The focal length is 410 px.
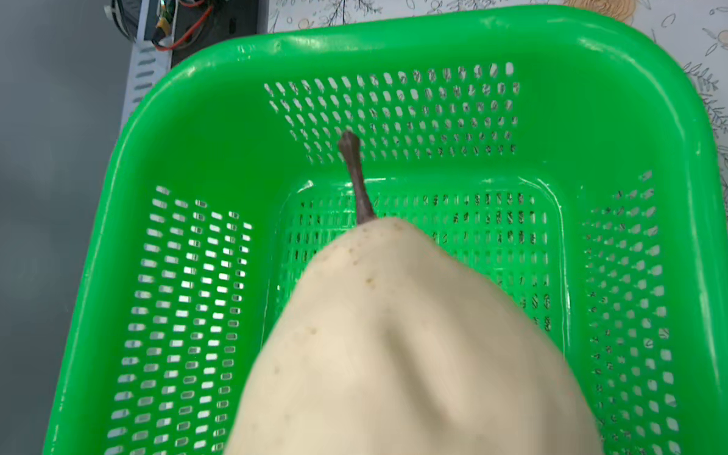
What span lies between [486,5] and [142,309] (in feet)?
0.92

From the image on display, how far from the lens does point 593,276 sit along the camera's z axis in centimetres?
20.3

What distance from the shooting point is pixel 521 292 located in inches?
9.10

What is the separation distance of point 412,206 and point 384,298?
193mm

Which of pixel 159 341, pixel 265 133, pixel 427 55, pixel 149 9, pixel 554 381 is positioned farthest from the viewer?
pixel 149 9

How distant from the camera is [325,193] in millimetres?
284

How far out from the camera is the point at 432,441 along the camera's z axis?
0.06m

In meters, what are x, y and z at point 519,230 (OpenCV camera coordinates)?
(0.095, 0.002, 0.238)

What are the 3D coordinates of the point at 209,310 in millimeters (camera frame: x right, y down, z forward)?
(-88, 45, 251)

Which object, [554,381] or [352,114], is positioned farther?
[352,114]

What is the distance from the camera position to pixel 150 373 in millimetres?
218

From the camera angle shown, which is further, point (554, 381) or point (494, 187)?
point (494, 187)

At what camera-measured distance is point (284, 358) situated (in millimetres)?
73

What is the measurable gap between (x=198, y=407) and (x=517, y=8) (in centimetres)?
25.3

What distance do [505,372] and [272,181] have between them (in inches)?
9.07

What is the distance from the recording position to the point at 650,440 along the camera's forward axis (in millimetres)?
152

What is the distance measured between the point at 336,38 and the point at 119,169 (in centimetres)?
12.3

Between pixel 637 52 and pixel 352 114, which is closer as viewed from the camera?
pixel 637 52

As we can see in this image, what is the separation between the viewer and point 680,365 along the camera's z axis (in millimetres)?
135

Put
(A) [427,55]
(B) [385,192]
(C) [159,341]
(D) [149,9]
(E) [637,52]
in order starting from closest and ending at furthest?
(E) [637,52] → (A) [427,55] → (C) [159,341] → (B) [385,192] → (D) [149,9]

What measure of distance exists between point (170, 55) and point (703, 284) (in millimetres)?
371

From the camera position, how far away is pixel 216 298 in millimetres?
254

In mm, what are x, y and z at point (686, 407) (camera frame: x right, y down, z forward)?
(112, 58, 132)
